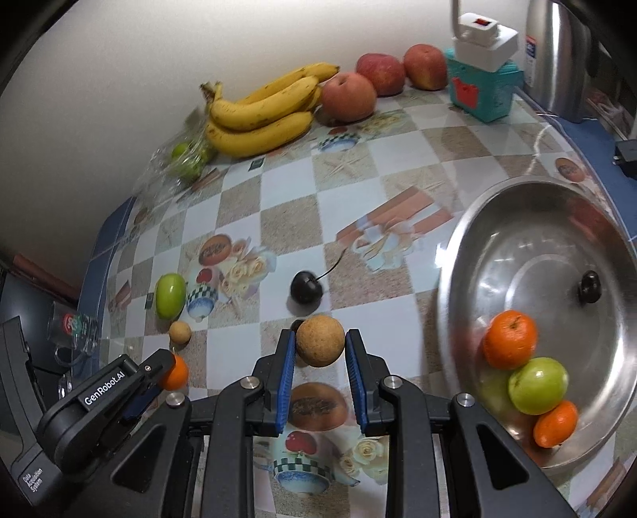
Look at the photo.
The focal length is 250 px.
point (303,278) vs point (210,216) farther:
Point (210,216).
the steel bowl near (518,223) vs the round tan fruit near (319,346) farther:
The steel bowl.
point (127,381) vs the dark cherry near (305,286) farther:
The dark cherry near (305,286).
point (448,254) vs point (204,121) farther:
Point (204,121).
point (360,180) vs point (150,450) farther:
Point (360,180).
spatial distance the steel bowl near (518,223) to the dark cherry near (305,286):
19.0 cm.
